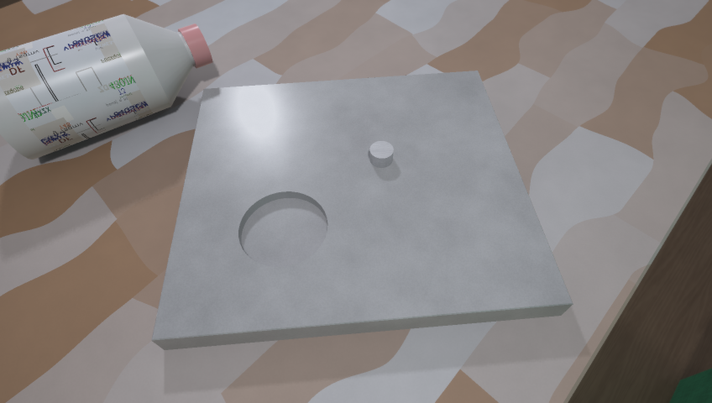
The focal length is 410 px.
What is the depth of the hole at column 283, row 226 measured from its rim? 7 millimeters
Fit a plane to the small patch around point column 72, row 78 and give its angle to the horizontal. 50 degrees
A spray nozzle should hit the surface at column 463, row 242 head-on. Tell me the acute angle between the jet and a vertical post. 0 degrees
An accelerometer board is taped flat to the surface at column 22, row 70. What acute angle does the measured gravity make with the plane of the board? 65 degrees
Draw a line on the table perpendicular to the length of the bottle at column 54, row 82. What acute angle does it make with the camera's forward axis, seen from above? 33 degrees
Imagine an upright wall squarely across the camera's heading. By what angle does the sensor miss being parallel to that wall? 54 degrees
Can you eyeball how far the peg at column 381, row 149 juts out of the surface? 9 millimeters
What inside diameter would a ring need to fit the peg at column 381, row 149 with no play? 15 millimeters
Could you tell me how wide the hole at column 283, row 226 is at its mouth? 52 millimeters
